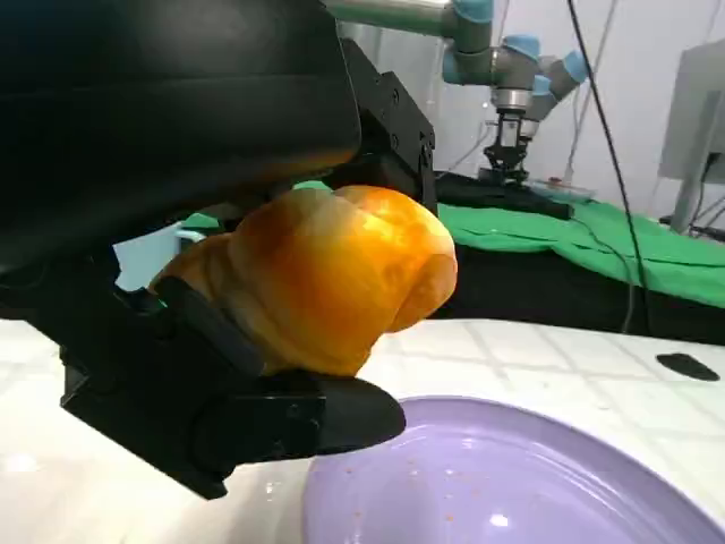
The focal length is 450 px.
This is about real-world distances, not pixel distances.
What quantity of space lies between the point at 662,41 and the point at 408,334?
133.4 centimetres

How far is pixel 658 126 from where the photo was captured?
1296 millimetres

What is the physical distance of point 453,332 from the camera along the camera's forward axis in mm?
460

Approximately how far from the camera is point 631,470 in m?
0.244

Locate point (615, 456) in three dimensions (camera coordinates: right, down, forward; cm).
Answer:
(14.1, 10.5, 25.2)

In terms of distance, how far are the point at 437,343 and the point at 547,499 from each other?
20.1 cm

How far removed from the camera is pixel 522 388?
14.41 inches

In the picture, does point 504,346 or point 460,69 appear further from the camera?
point 460,69

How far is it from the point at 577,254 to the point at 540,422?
0.888ft

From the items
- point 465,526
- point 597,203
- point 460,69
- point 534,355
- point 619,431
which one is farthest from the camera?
point 597,203

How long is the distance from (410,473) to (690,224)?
2.911 ft

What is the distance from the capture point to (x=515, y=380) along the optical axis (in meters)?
0.378

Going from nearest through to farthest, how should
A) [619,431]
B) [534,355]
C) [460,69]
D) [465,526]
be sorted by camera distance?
[465,526], [619,431], [534,355], [460,69]

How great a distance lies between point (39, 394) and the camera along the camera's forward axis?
0.894 feet

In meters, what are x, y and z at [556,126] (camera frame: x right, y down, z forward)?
(0.558, -0.439, 1.316)

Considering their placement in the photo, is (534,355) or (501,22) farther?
(501,22)

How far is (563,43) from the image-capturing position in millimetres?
1268

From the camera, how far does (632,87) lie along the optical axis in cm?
127.7

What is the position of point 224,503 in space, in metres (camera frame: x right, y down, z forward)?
(-0.069, 0.112, 0.214)

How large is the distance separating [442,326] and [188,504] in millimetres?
315

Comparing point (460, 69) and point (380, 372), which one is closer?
point (380, 372)

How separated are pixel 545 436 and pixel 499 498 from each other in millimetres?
58

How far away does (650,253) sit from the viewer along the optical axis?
535 mm
